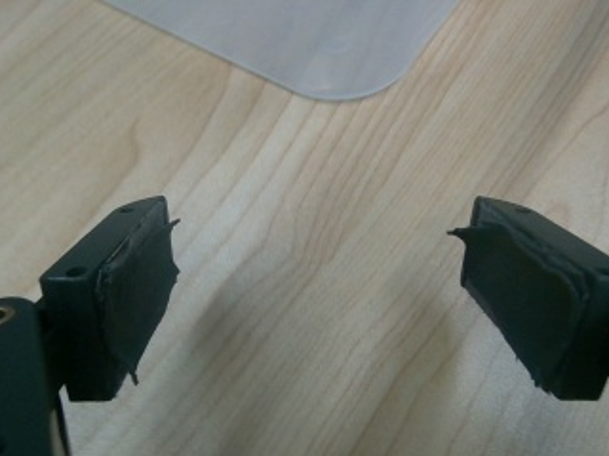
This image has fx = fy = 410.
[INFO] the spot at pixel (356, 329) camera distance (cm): 11
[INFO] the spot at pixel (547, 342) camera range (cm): 8
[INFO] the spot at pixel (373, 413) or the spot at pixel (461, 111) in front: spot at pixel (373, 413)
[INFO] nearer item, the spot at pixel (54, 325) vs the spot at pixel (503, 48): spot at pixel (54, 325)
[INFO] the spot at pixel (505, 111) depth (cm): 14
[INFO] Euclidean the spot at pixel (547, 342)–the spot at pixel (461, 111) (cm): 9
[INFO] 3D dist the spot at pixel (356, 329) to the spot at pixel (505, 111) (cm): 9
